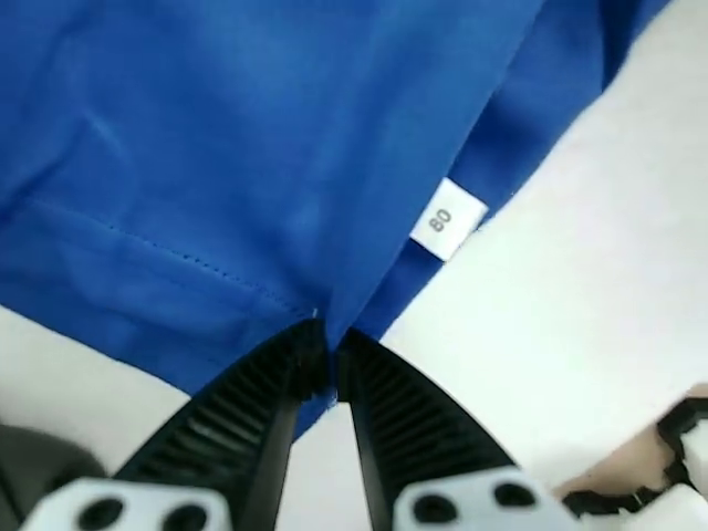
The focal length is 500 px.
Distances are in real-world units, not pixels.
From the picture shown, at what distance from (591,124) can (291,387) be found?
9.4 centimetres

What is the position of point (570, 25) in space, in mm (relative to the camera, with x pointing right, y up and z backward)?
(46, 51, -107)

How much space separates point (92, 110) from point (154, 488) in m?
0.082

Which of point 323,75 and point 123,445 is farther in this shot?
point 123,445

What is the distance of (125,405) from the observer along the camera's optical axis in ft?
0.493

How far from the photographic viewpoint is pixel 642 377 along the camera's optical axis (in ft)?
0.531

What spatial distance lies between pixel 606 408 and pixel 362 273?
0.341 ft

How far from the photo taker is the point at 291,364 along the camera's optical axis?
4.42 inches

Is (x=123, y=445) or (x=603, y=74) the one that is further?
(x=123, y=445)

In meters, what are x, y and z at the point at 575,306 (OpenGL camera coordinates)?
(0.065, -0.012, -0.147)

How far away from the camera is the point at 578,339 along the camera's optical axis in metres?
0.152

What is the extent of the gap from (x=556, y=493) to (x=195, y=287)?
0.156m

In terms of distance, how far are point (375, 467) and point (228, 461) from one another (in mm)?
25

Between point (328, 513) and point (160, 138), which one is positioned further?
point (328, 513)

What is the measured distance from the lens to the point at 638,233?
0.137 m

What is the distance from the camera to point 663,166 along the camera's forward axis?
0.128 m

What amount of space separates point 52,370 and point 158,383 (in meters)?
0.029

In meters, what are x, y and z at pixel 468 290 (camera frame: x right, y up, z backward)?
(0.033, -0.007, -0.141)

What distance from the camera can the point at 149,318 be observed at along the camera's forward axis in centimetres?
12.9

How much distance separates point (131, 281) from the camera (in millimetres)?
125

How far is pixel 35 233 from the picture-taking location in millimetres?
121
